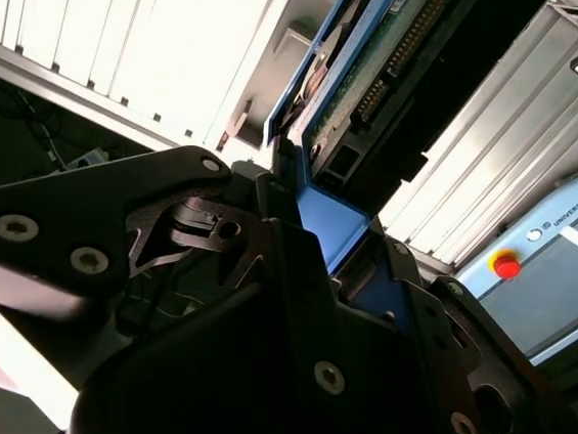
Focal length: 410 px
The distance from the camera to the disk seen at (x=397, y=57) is 11.6 centimeters.
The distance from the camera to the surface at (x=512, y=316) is 56.6 centimeters.
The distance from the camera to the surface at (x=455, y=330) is 11.3 centimeters.
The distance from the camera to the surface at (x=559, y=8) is 37.9 centimeters.
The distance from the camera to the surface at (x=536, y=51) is 41.7 centimeters.
